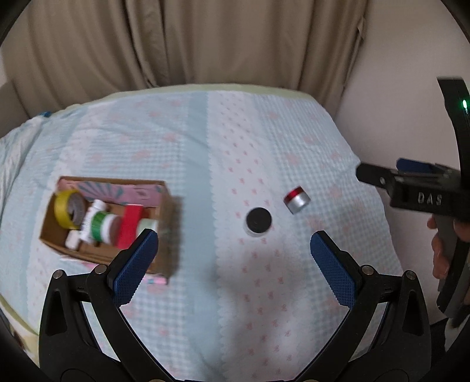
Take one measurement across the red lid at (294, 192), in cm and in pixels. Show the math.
True span ≈ 5.2 cm
Opposite edges: (283, 200), (302, 188)
Apparent span = √((302 − 283)² + (200 − 188)²) = 22 px
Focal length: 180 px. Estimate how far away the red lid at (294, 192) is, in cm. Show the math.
Distance from the camera = focal length × true span ÷ apparent span = 180 × 5.2 ÷ 22 = 42.5 cm
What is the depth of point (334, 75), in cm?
65.8
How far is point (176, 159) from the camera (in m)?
0.487
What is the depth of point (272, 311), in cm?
27.4
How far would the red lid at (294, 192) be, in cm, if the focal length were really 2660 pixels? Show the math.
Distance from the camera = focal length × true span ÷ apparent span = 2660 × 5.2 ÷ 22 = 628.7 cm
